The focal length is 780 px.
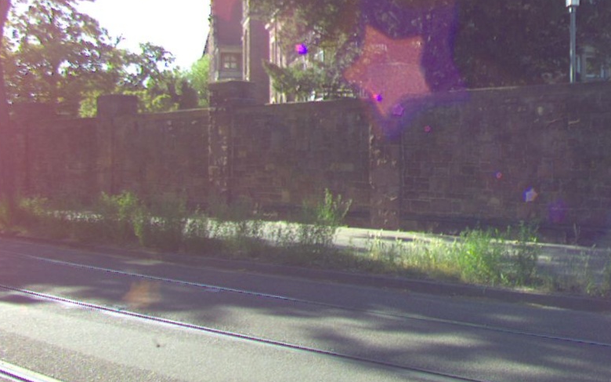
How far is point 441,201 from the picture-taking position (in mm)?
12584

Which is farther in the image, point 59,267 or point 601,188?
point 59,267

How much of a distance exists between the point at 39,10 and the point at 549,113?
4220 centimetres

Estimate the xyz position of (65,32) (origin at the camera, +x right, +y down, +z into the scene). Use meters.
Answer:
(-13.30, -8.84, 47.29)

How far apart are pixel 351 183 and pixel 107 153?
8.41m

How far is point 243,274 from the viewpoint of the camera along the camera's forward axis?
34.5 ft

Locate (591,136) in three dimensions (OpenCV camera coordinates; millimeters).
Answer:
(3998, -716, 10430)

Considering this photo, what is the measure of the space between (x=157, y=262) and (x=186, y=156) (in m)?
6.28

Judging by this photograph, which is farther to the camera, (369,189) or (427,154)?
(369,189)

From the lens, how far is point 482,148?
39.1ft

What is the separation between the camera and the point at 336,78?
2352 cm

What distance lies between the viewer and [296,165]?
15.3 metres

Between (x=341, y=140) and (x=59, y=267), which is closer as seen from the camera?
(x=59, y=267)

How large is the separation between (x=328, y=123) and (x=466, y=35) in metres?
7.68

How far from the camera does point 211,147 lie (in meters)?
17.2

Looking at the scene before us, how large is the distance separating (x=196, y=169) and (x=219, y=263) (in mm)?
7146

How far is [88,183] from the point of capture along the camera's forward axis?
21465 millimetres

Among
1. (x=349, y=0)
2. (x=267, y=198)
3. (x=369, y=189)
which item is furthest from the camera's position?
(x=349, y=0)

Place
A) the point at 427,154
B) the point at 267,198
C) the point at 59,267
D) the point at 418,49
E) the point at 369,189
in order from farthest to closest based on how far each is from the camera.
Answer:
1. the point at 418,49
2. the point at 267,198
3. the point at 369,189
4. the point at 427,154
5. the point at 59,267

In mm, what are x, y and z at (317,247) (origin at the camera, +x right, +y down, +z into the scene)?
(185, 682, 10055)

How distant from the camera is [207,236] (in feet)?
38.1

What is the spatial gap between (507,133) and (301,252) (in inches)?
144

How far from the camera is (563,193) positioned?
1084 centimetres
